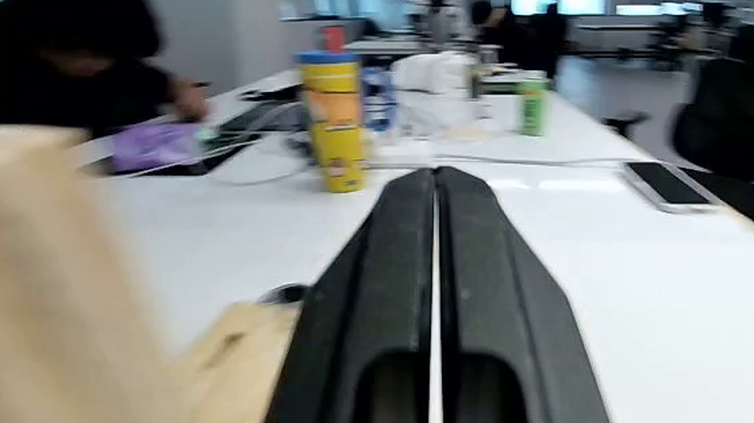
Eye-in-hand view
If the photo were mistakenly rotated 180 degrees and then flipped top-to-bottom, which side of centre would the phone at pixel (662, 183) be on, left or right?
A) left
B) right
A) left
Turn this picture through a full turn: is the phone then on the left or right of it?
A) left
B) right
B) right
Suppose the wrist-camera picture is spun 180 degrees. Of the phone or the yellow cup, which ends up closer to the image's top?
A) the phone
B) the yellow cup
A) the phone
